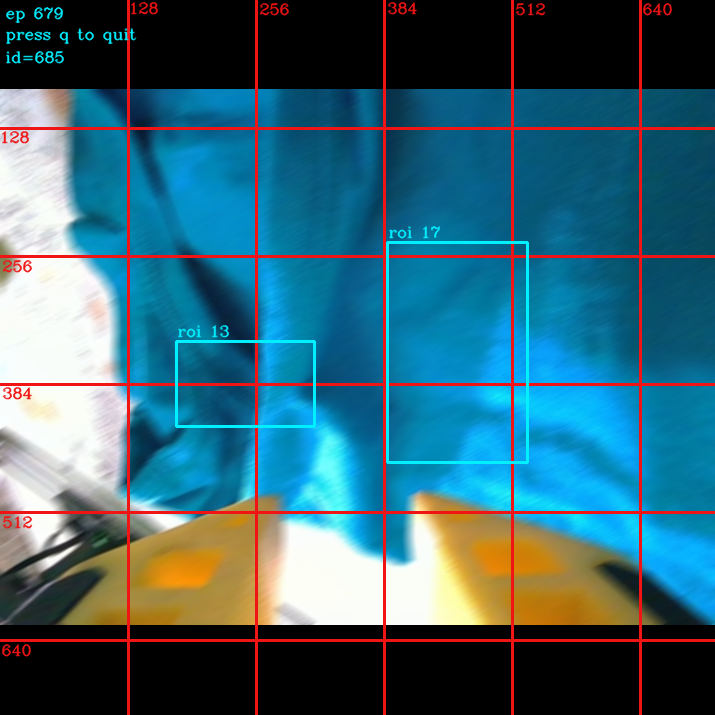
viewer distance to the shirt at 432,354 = 14.1 centimeters
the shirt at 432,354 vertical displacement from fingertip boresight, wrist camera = Up by 0.8 centimeters
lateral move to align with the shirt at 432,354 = Right by 2.7 centimeters
